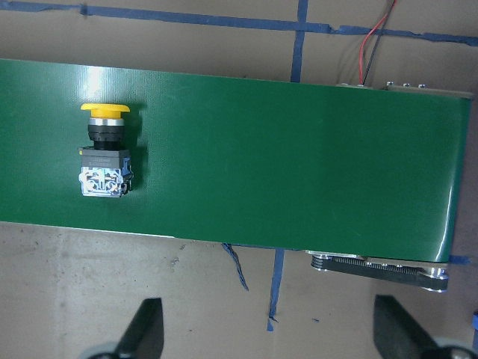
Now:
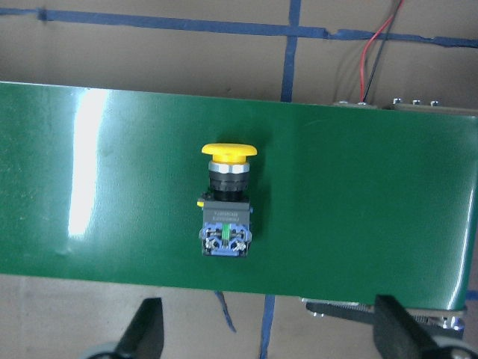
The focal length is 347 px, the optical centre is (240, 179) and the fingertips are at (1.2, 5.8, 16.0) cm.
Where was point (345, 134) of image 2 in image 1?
[345, 110]
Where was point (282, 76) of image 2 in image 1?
[291, 65]
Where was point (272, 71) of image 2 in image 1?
[282, 60]
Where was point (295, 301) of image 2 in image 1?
[301, 263]
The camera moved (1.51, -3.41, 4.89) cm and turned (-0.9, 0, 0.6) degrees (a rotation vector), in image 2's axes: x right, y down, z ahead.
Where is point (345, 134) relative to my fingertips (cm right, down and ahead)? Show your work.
Same point in image 1: (345, 110)
Lens distortion: small
With the camera's turn undone = (345, 110) rotated by (0.9, 0, -0.6) degrees = (345, 103)
Disparity in y = 103 − 134 = -31 px
Pixels from centre = 103 − 179 = -76 px
Depth = (focal length × move down − pixels from centre × move ahead) / disparity = (347 × (-3.41) − (-76) × 4.89) / (-31) = (-1183.27 − (-371.64)) / (-31) = -811.63 / (-31) = 26.2 cm
Right of the camera = (x − centre x) × depth / focal length = (345 − 240) × 26.2 / 347 = 7.9 cm
Down from the camera = (y − centre y) × depth / focal length = (134 − 179) × 26.2 / 347 = -3.4 cm
From the fingertips = (right, down, depth) − fingertips = (7.9, -3.4, 26.2) − (1.2, 5.8, 16.0) = (6.7, -9.2, 10.2) cm
Between the fingers? no
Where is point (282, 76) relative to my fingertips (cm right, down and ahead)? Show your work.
Same point in image 1: (291, 65)
Lens distortion: small
With the camera's turn undone = (291, 65) rotated by (0.9, 0, -0.6) degrees = (290, 58)
Disparity in y = 58 − 76 = -18 px
Pixels from centre = 58 − 179 = -121 px
Depth = (focal length × move down − pixels from centre × move ahead) / disparity = (347 × (-3.41) − (-121) × 4.89) / (-18) = (-1183.27 − (-591.69)) / (-18) = -591.58 / (-18) = 32.9 cm
Right of the camera = (x − centre x) × depth / focal length = (282 − 240) × 32.9 / 347 = 4.0 cm
Down from the camera = (y − centre y) × depth / focal length = (76 − 179) × 32.9 / 347 = -9.8 cm
From the fingertips = (right, down, depth) − fingertips = (4.0, -9.8, 32.9) − (1.2, 5.8, 16.0) = (2.8, -15.6, 16.9) cm
Between the fingers? no
